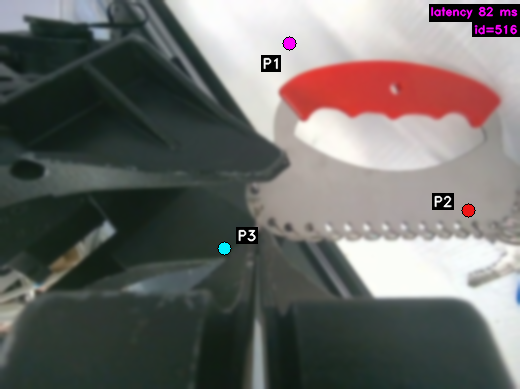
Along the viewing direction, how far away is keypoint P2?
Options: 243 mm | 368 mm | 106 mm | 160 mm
160 mm
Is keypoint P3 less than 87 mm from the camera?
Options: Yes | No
No
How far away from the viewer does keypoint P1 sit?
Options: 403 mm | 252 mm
252 mm
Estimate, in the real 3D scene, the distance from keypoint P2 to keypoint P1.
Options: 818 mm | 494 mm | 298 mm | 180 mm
180 mm
